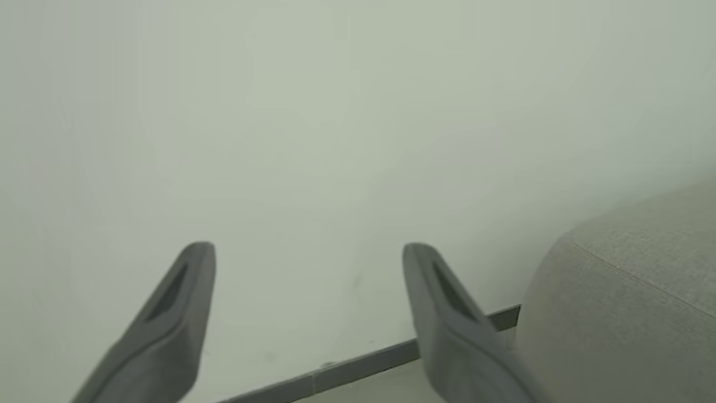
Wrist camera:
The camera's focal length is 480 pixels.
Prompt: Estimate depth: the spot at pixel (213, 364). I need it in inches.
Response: 28.9 in

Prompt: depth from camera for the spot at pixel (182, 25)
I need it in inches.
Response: 22.4 in

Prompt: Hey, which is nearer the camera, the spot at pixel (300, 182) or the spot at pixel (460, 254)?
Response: the spot at pixel (300, 182)

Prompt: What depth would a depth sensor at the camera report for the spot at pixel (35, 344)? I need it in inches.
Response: 24.0 in

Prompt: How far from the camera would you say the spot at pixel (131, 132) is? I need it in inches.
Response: 23.0 in

